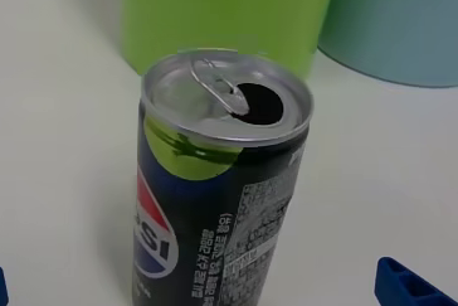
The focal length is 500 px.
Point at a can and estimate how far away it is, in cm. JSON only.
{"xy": [219, 158], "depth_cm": 13.3}
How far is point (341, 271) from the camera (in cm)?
22.1
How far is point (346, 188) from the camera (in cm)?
27.0
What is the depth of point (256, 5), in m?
0.29
